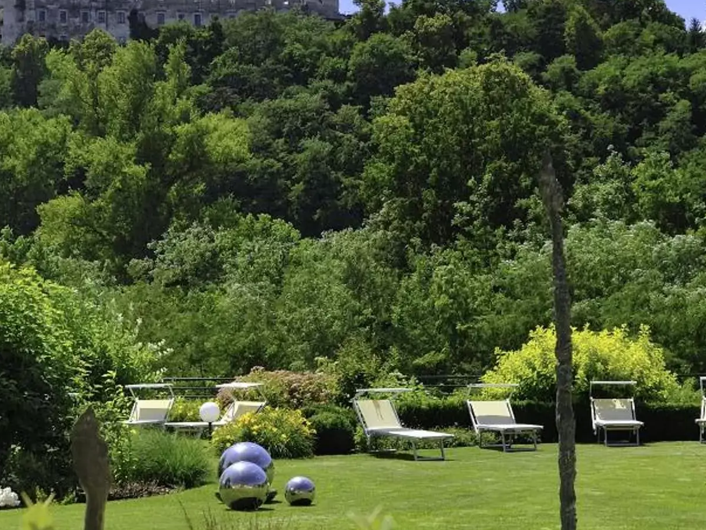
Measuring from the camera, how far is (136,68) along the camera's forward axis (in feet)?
190

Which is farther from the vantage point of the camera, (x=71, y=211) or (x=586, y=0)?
(x=586, y=0)

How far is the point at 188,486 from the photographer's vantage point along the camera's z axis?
1508 centimetres

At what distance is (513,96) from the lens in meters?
43.9

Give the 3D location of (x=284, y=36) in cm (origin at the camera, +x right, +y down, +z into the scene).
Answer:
(-345, -1149, 6911)

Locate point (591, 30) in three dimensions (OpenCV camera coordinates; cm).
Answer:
(978, -959, 5636)

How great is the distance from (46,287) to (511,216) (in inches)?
982

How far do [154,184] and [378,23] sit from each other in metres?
15.6

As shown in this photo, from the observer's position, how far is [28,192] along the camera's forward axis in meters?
58.3

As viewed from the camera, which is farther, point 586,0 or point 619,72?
point 586,0

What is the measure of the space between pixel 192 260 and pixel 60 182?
82.3 ft

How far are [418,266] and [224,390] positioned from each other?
28.9 ft

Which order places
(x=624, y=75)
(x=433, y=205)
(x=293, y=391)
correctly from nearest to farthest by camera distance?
(x=293, y=391)
(x=433, y=205)
(x=624, y=75)

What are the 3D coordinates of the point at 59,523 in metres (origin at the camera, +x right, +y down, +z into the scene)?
(-2.50, 2.20, 11.50)

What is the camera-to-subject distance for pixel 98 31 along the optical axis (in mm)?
77763

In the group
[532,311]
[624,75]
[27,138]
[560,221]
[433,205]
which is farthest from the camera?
[27,138]

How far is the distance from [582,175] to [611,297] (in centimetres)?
1729

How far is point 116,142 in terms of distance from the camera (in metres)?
55.5

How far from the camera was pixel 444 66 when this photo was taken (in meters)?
56.9

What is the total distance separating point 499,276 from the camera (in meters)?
26.8

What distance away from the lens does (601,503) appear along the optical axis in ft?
41.5

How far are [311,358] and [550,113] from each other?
2210 centimetres

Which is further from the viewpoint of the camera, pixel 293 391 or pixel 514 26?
pixel 514 26
